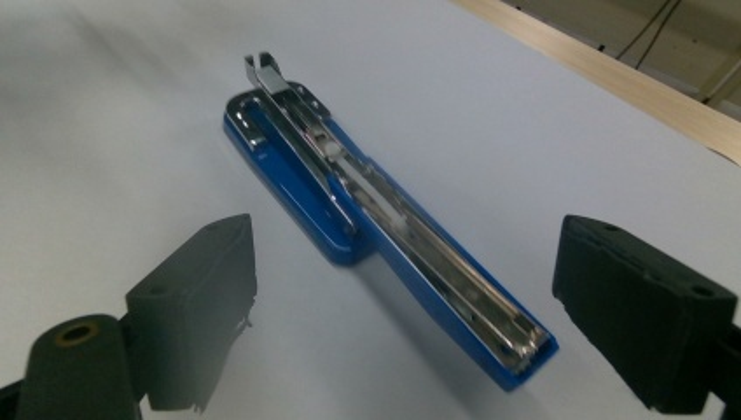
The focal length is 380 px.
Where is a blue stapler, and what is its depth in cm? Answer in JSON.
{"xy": [359, 214], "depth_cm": 16.6}
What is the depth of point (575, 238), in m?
0.089
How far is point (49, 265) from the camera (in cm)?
17.2
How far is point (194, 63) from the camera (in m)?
0.280
